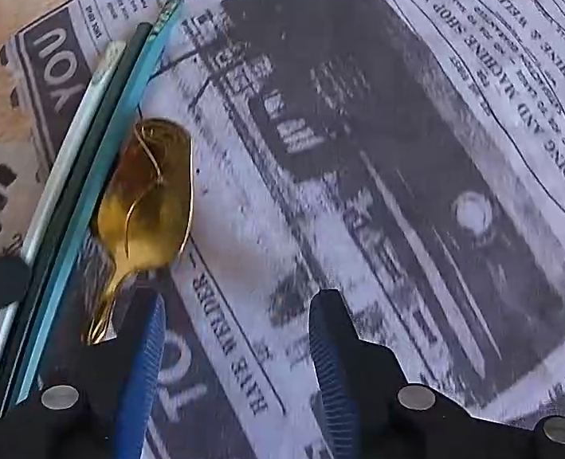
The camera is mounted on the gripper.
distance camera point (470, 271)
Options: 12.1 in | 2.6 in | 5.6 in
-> 5.6 in
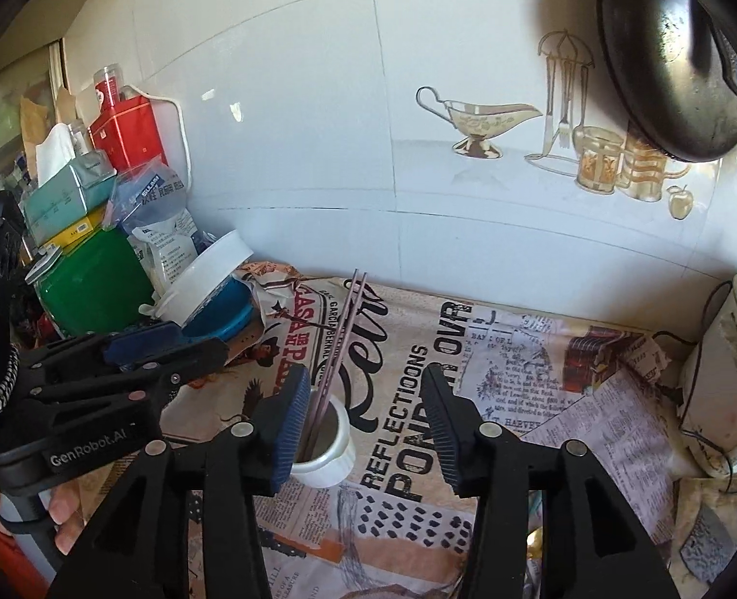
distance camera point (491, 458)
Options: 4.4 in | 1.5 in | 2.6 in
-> 2.6 in
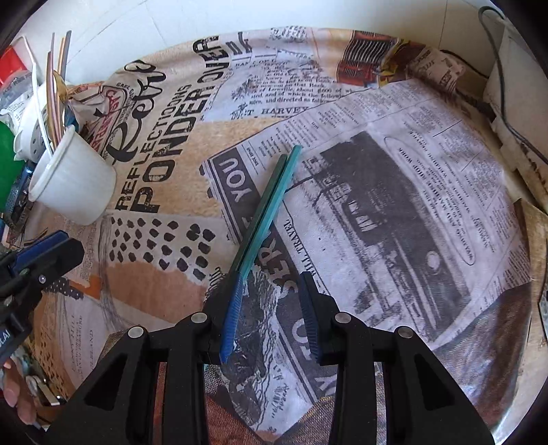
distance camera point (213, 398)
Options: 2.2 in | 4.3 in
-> 4.3 in
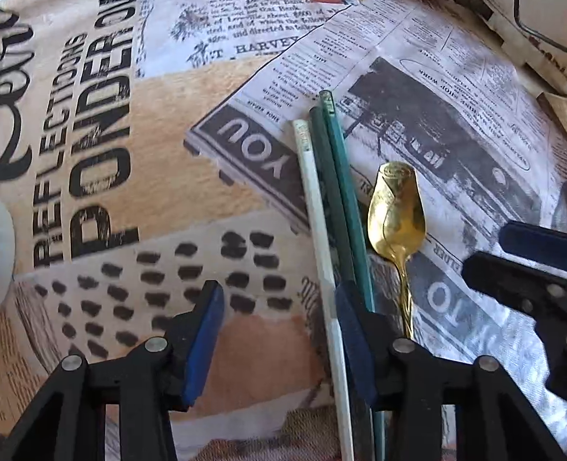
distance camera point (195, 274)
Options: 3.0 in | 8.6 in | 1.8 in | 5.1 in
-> 5.1 in
